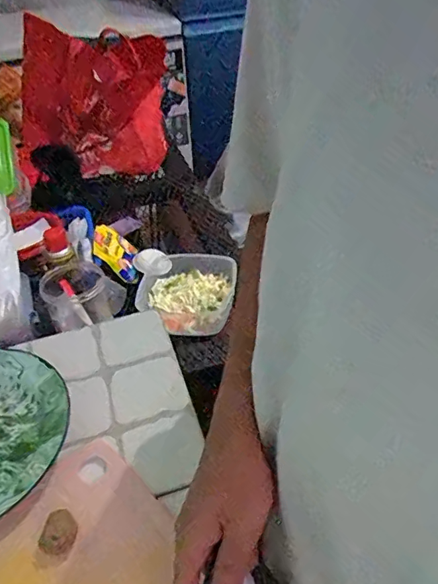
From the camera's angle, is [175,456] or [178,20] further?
[178,20]

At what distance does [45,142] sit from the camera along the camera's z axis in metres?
1.034

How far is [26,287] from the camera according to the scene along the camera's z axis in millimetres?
715

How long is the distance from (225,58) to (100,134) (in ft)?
3.803

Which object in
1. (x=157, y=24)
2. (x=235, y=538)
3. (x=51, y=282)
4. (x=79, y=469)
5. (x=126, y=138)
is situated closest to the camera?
(x=235, y=538)

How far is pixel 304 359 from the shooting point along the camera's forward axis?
0.297 m

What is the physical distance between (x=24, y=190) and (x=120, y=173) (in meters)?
0.294

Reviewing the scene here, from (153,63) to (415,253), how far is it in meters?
1.143

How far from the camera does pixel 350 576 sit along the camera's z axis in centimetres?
29.8

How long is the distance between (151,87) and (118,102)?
10.7cm

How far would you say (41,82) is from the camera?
1024mm

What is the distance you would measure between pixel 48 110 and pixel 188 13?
3.716 feet

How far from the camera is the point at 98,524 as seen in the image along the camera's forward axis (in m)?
0.421

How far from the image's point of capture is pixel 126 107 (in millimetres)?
1205

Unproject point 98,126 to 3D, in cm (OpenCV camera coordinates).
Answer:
(-28.7, -39.3, 115.5)

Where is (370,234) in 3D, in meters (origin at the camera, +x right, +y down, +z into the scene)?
(0.078, -0.029, 0.247)

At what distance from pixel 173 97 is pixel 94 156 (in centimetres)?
109.5

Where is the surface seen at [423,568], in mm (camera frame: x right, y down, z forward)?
(112, 152, 258)

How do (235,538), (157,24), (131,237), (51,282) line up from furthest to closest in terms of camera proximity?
1. (157,24)
2. (131,237)
3. (51,282)
4. (235,538)

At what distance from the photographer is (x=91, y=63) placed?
3.614 ft

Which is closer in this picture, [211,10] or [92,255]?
[92,255]

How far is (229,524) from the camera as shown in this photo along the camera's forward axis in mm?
337

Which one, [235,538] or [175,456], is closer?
[235,538]
